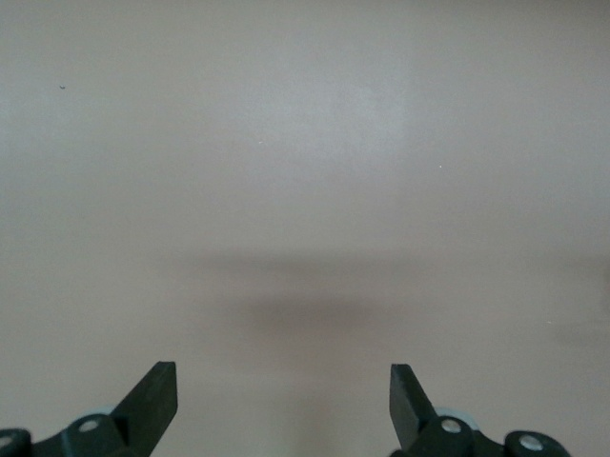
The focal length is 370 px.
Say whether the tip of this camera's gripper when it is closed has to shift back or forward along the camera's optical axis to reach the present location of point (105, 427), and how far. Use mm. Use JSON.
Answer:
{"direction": "back", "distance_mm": 60}

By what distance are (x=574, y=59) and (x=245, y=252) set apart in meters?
0.557

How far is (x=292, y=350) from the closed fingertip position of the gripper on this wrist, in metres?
0.468

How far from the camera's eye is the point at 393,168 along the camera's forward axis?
0.556 meters

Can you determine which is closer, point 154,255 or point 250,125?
point 250,125

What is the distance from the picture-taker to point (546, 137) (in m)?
0.540

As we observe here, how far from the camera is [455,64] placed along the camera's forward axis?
52.8 centimetres

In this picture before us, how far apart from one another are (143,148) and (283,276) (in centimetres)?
29.4

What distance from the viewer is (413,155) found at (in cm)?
55.2

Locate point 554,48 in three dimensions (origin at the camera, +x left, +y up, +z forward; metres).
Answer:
(-0.349, 0.262, 0.519)

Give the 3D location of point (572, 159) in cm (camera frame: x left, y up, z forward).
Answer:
(-39.3, 10.9, 54.4)

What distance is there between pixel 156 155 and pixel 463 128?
0.464 meters

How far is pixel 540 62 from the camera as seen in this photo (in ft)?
1.715

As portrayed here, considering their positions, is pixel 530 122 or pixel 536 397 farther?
pixel 536 397

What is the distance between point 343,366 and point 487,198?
0.352 metres

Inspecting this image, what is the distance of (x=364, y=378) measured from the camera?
616 millimetres

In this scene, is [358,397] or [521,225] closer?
[521,225]

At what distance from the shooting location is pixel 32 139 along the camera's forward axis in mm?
569

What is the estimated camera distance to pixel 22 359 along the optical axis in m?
0.633

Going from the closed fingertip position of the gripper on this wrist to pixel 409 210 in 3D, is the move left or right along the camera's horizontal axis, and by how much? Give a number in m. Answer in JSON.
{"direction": "right", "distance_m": 0.166}

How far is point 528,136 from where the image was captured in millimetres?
541

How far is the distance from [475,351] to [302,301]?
0.294m

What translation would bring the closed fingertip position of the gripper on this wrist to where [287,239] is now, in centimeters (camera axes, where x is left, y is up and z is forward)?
(2.2, 5.2, 41.7)

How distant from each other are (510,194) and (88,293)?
692mm

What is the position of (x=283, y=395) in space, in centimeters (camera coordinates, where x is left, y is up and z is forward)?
(4.2, -27.8, 62.7)
